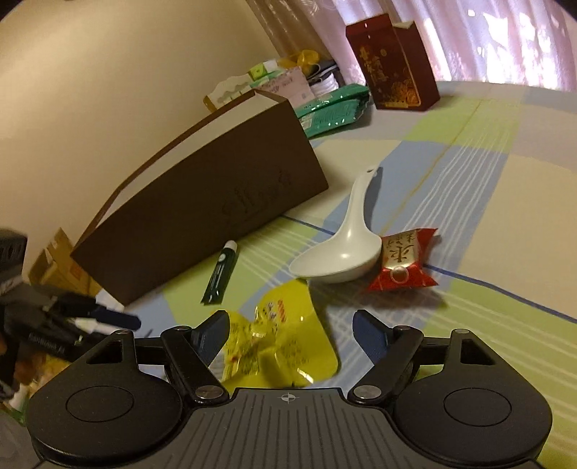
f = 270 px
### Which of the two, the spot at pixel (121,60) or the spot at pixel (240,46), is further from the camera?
The spot at pixel (240,46).

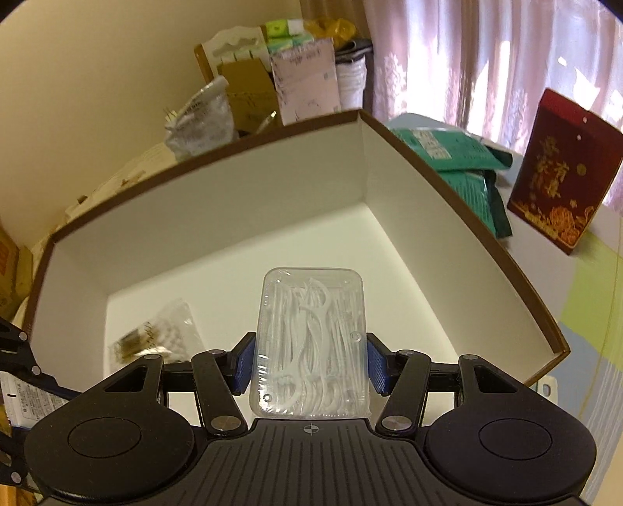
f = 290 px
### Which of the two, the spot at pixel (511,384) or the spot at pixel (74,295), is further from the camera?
The spot at pixel (74,295).

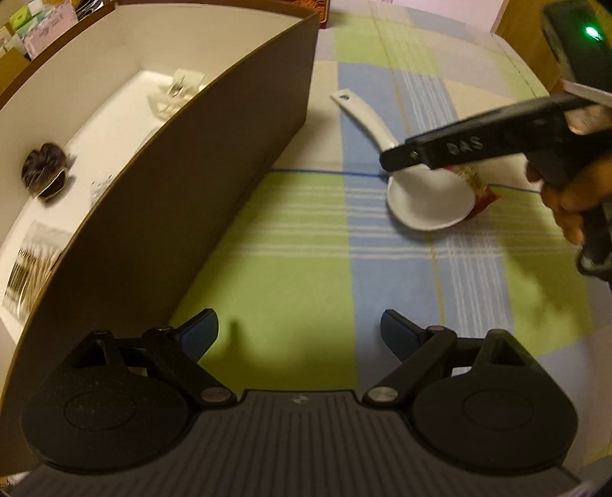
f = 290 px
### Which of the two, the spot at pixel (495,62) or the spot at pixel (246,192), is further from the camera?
The spot at pixel (495,62).

